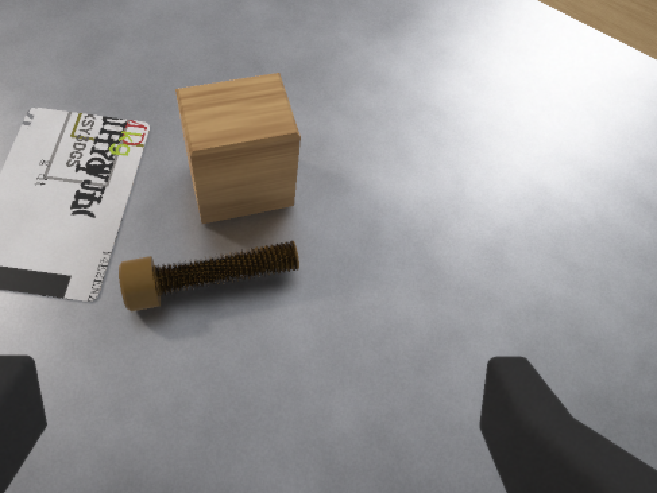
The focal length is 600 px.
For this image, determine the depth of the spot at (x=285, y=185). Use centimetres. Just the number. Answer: 23.1
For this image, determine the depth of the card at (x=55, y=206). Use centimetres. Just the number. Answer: 23.6
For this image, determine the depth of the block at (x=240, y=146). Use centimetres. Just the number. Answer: 20.2
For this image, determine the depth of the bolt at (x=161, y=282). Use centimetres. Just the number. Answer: 21.2
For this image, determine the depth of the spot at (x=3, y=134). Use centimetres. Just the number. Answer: 25.1
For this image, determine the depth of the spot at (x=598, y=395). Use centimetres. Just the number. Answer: 22.4
